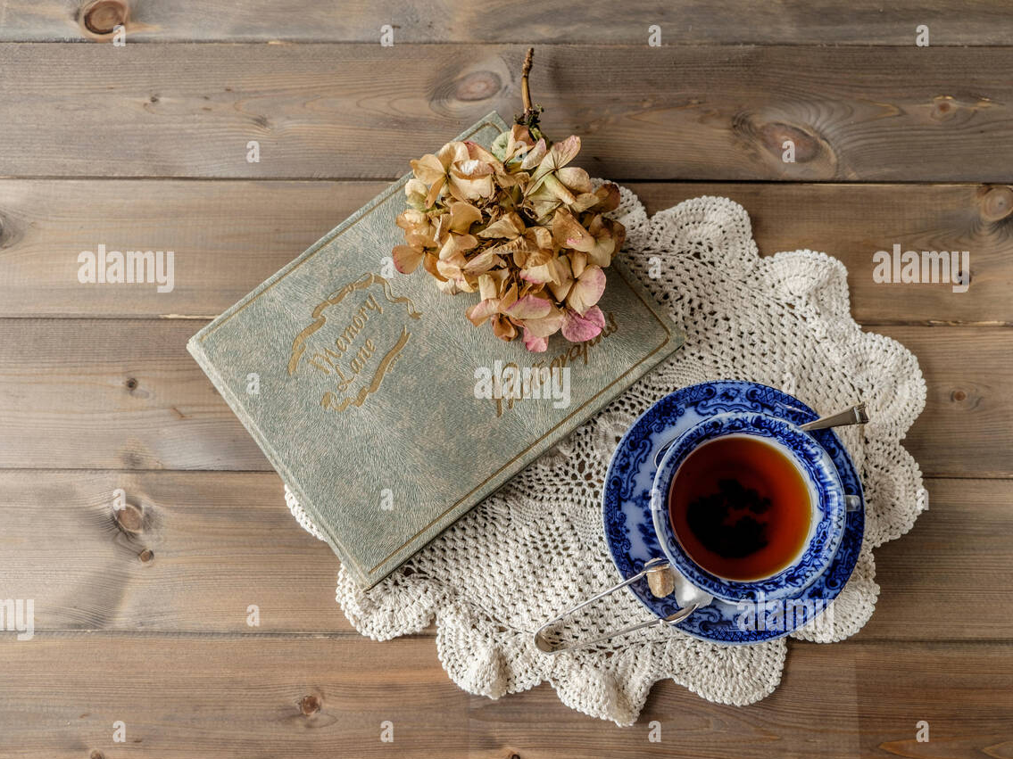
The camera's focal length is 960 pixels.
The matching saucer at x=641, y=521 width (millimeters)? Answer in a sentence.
The matching saucer at x=641, y=521 has a width of 143mm.
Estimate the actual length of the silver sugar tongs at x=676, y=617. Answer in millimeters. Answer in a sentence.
Measured along its longest side, the silver sugar tongs at x=676, y=617 is about 91mm.
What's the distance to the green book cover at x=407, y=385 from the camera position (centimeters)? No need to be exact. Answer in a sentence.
The green book cover at x=407, y=385 lies at roughly 55cm from the camera.
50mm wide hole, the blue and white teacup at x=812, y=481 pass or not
Nope.
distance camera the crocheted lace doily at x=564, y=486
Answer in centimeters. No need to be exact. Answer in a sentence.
From where the picture was taken, the crocheted lace doily at x=564, y=486 is about 56cm away.
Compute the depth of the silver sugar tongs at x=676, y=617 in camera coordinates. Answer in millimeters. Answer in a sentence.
The silver sugar tongs at x=676, y=617 sits 508mm from the camera.
